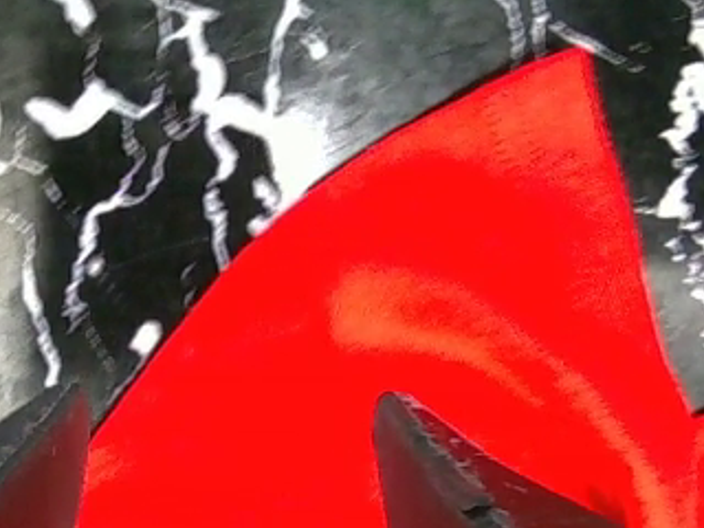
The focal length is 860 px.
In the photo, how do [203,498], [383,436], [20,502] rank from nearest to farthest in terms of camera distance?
1. [20,502]
2. [383,436]
3. [203,498]

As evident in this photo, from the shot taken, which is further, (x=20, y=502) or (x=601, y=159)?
(x=601, y=159)

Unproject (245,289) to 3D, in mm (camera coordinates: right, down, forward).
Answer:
(-22, 5, 177)

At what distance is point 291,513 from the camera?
188mm

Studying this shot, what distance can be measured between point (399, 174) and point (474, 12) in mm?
35

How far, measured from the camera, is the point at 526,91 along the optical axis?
182 mm

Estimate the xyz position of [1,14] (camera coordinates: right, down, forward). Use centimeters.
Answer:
(-6.5, -4.7, 15.4)

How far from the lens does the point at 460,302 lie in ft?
0.60

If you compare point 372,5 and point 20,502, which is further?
point 372,5

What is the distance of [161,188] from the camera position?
16.9 cm

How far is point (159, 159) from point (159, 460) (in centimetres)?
6.4

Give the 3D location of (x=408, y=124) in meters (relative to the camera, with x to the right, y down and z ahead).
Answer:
(0.011, -0.028, 0.179)

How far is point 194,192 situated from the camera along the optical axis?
0.560 ft

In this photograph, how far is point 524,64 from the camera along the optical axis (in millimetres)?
182

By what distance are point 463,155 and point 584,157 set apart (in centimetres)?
2.7

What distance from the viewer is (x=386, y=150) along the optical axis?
0.18 meters

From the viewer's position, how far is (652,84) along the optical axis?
0.19m

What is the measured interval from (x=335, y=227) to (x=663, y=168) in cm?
7.3

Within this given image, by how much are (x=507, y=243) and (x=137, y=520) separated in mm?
99

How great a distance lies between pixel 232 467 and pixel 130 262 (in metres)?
0.05

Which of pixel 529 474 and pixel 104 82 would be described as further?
pixel 529 474

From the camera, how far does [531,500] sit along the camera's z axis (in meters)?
0.10

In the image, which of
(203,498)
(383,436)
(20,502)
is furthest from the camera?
(203,498)
